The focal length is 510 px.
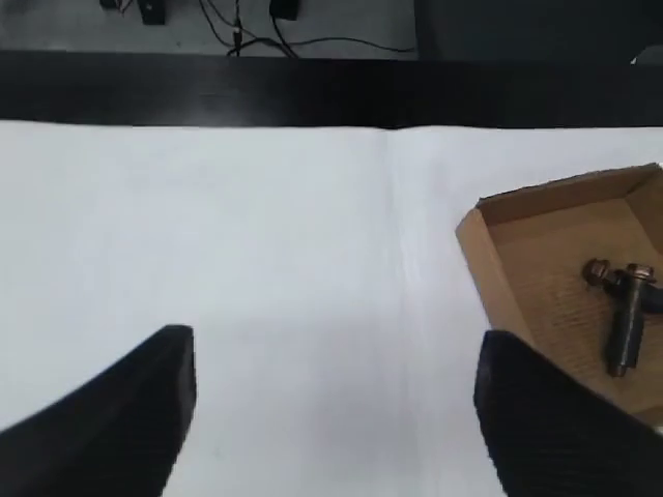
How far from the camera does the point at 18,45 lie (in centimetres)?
124.9

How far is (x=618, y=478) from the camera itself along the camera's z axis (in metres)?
0.066

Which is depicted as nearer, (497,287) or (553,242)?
(497,287)

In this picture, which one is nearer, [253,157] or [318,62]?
[253,157]

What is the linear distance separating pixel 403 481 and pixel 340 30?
4.159ft

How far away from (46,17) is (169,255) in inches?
49.48

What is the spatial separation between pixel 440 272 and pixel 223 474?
0.599 feet

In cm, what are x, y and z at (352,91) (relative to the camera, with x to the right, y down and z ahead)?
(1.6, -10.7, 40.7)

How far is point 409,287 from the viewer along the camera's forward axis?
0.342 m

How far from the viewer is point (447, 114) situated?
16.01 inches

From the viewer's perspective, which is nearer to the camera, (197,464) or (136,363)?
(136,363)

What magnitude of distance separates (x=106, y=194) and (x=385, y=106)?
216mm

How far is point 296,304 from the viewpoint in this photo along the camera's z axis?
330mm

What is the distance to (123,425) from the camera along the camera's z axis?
82mm

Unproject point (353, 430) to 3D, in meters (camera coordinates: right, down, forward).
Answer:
(0.013, 0.121, 0.303)

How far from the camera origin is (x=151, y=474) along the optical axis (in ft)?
0.313

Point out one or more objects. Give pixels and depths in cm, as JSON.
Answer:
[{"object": "cardboard box", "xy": [496, 224], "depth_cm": 36.8}, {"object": "worktop", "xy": [258, 238], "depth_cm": 34.6}]

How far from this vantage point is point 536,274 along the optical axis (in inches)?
13.96
